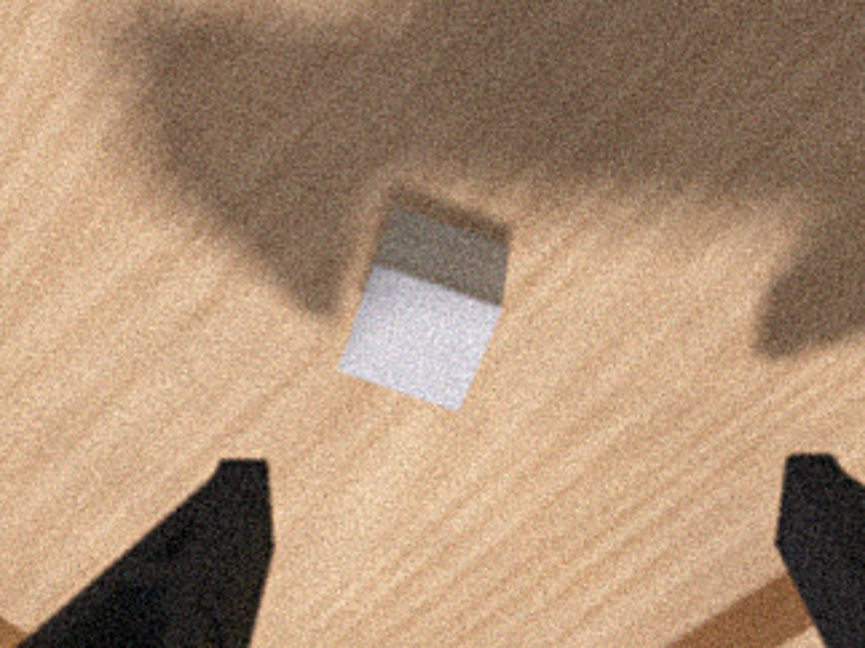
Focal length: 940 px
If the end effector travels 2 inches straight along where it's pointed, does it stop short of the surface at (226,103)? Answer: No.
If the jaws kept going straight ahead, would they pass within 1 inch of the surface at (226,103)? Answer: No.
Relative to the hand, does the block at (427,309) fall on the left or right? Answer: left
